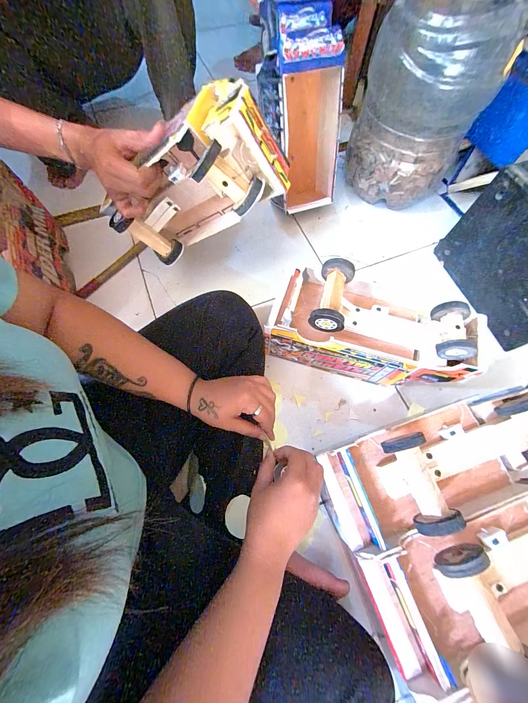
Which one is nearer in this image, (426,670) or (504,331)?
(426,670)

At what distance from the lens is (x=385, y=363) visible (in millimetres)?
435

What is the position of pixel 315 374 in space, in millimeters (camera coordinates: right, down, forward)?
(103, 46, 537)

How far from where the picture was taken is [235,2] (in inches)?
35.10

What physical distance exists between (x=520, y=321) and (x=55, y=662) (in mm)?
728

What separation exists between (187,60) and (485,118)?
2.079 ft

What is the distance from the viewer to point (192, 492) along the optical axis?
0.402m

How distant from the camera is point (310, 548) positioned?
437 millimetres

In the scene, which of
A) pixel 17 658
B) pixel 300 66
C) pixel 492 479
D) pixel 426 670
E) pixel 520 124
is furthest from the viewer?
pixel 520 124

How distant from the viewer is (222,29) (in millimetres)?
982

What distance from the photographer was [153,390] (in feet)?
1.095

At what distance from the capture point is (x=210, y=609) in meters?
0.244

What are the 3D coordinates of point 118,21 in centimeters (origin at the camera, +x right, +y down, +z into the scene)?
(-28.4, -64.5, 52.4)

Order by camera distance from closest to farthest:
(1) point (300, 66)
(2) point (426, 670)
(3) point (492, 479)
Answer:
(2) point (426, 670)
(3) point (492, 479)
(1) point (300, 66)

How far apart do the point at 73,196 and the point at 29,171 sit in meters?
0.098

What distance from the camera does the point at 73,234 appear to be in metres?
0.681

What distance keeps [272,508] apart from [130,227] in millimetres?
458

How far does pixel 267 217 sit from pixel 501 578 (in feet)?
2.492

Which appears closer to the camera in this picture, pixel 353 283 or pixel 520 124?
pixel 353 283

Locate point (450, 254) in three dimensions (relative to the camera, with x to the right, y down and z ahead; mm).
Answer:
(423, -221, 609)

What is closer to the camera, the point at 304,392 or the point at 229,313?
the point at 229,313

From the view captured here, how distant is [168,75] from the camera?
59.9cm

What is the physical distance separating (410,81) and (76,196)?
831mm
